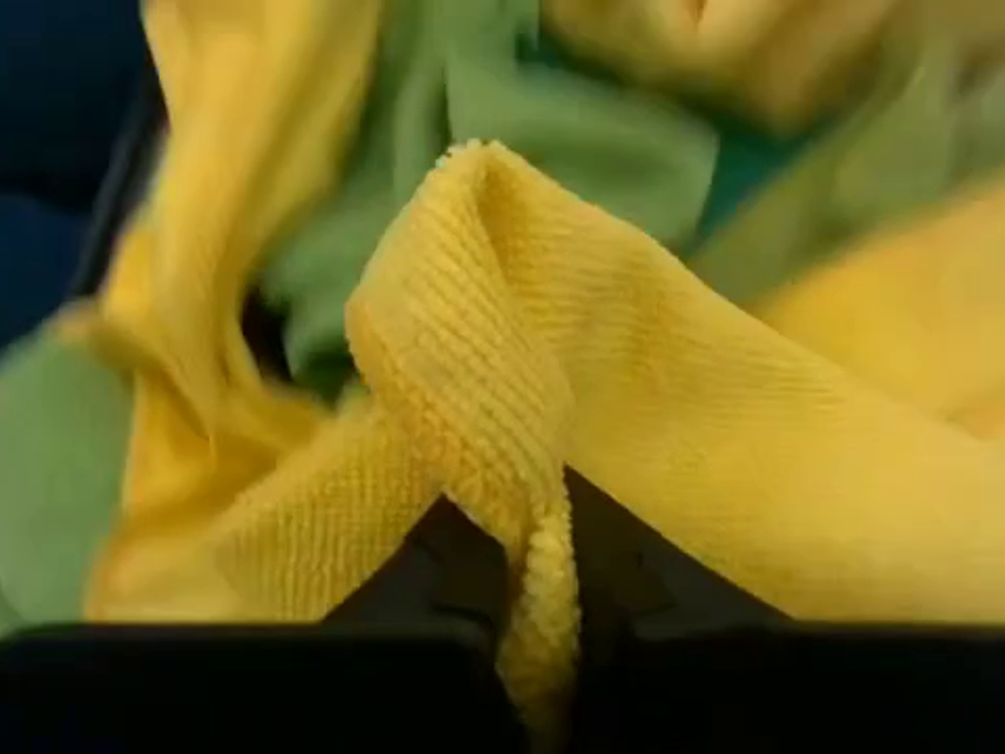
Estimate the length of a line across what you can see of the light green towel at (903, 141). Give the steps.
True span: about 3.4 cm
Endpoints: (878, 92), (934, 202)
Span in the image = sqrt((934 - 878)^2 + (202 - 92)^2) = 123 px
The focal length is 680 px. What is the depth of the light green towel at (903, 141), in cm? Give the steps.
Depth = focal length * true span / span in the image = 680 * 3.4 / 123 = 18.8 cm
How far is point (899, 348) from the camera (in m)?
0.16
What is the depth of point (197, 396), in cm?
15.8
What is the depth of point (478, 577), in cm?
6.6
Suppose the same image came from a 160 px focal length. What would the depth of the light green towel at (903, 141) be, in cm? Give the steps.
Depth = focal length * true span / span in the image = 160 * 3.4 / 123 = 4.4 cm
